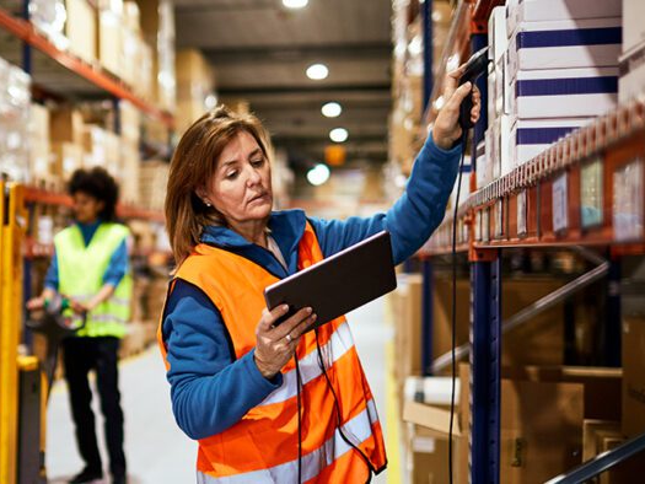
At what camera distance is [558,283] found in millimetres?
3202

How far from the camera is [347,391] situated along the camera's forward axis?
1.65 meters

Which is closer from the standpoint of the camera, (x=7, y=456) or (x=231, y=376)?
(x=231, y=376)

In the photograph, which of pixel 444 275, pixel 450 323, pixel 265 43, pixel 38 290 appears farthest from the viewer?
pixel 265 43

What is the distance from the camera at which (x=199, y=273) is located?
60.7 inches

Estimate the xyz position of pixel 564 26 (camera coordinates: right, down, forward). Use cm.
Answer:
(53, -47, 137)

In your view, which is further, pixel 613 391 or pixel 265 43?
pixel 265 43

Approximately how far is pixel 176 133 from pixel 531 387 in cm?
880

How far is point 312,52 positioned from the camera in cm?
1234

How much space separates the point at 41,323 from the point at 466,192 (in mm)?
2470

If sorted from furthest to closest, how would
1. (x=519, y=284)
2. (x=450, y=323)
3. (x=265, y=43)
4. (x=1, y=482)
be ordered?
(x=265, y=43), (x=450, y=323), (x=519, y=284), (x=1, y=482)

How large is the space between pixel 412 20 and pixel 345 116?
13070 millimetres

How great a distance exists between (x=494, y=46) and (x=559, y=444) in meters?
1.33

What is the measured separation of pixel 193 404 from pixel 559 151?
979mm

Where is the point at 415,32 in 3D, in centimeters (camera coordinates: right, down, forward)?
(71, -158, 472)

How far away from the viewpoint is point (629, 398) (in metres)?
2.06

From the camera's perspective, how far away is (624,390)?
212 centimetres

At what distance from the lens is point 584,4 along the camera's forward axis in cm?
137

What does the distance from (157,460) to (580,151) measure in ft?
12.8

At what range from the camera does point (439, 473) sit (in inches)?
113

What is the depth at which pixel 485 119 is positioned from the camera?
2020 mm

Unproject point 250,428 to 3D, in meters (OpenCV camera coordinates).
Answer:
(-0.18, 0.46, 1.55)

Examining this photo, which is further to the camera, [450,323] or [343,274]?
[450,323]
